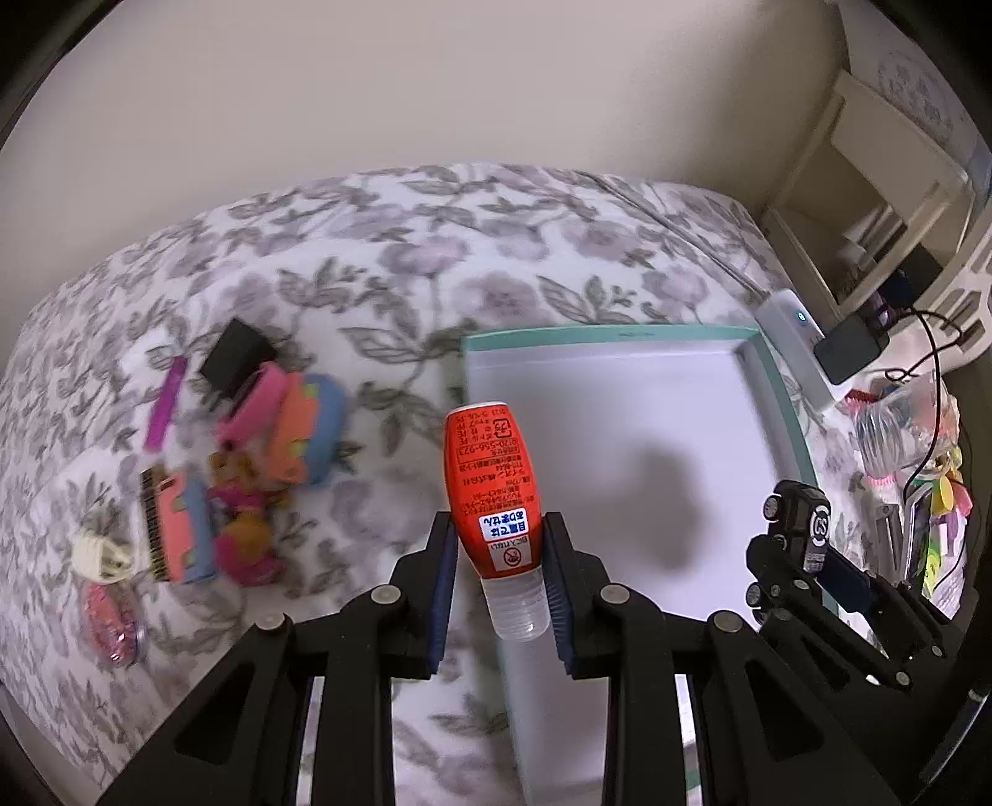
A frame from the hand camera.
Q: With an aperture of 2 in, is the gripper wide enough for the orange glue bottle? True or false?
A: true
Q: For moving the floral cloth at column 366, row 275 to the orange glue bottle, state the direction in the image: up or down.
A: down
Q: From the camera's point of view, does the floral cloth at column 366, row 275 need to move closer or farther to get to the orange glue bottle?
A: closer
